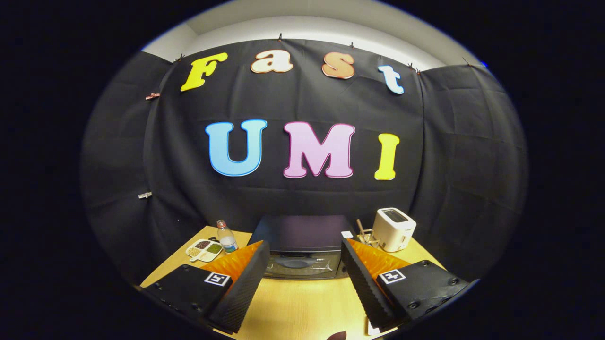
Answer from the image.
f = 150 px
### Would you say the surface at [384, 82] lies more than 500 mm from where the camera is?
Yes.

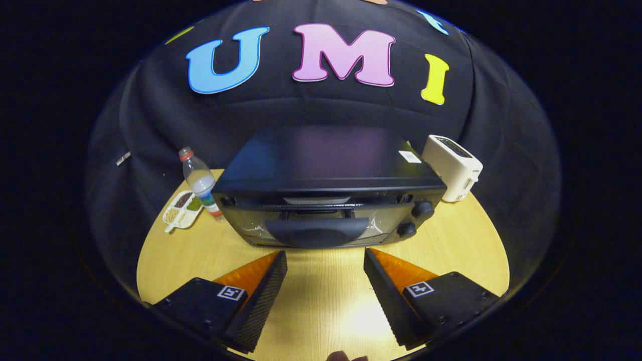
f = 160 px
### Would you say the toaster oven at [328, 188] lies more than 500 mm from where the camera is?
No.

